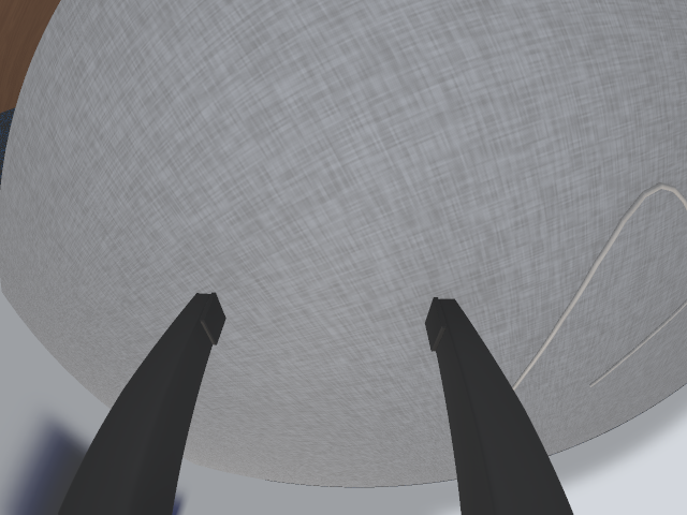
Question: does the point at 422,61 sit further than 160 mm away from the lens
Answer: no

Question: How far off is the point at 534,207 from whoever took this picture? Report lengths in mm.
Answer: 88 mm

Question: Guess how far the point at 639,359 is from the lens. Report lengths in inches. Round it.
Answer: 5 in

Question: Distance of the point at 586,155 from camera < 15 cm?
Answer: yes

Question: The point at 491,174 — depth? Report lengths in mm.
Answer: 85 mm

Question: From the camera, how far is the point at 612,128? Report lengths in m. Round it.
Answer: 0.06 m

